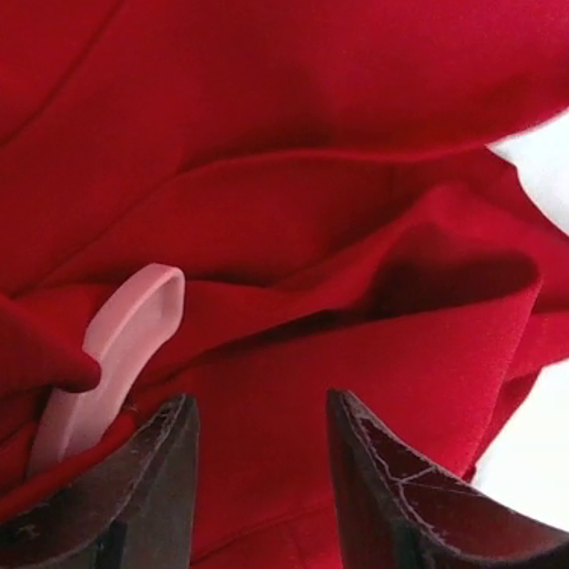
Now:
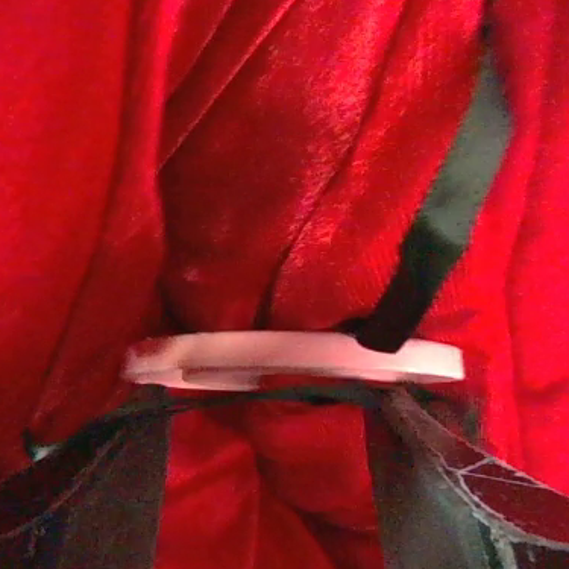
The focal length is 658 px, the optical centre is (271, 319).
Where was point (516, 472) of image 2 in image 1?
on the gripper
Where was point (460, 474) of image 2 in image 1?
on the gripper
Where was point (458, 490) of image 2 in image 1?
on the gripper
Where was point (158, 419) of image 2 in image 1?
on the gripper
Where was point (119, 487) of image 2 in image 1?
on the gripper
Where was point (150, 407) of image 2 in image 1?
on the gripper
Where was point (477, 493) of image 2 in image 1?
on the gripper
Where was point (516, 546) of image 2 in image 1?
on the gripper
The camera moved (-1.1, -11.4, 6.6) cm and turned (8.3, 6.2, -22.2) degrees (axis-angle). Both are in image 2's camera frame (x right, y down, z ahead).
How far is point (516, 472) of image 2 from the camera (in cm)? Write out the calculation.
Same point in image 1: it moves with the camera, so can't triangulate
Estimated depth ~ 9.2 cm
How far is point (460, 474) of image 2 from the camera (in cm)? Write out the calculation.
Same point in image 1: it moves with the camera, so can't triangulate
Estimated depth ~ 9.0 cm
